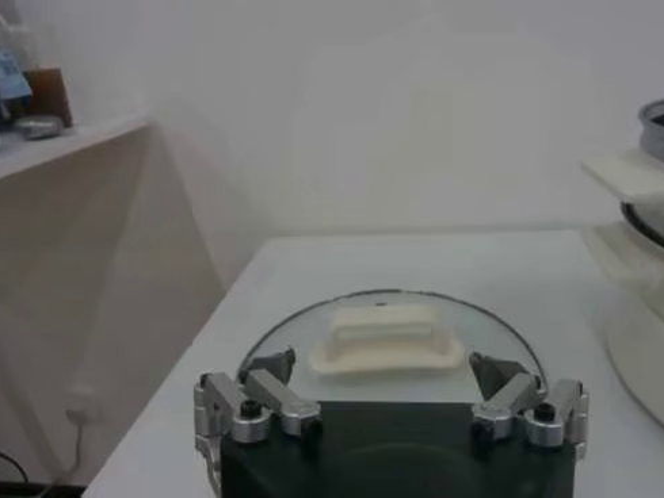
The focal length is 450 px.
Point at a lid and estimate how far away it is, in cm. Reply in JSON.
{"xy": [430, 321], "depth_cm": 37.6}
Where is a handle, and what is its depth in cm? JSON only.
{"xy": [651, 184], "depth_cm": 27.3}
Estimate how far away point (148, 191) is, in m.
0.722
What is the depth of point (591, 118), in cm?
59.7
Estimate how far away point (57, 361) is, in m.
0.910
